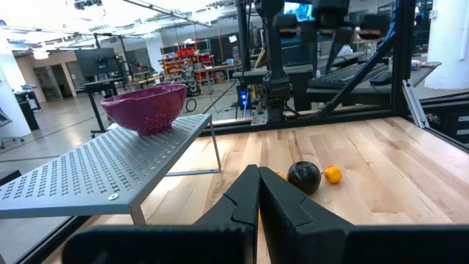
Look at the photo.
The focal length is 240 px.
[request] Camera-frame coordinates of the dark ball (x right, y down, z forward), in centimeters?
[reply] 11.4, 7.2, 40.2
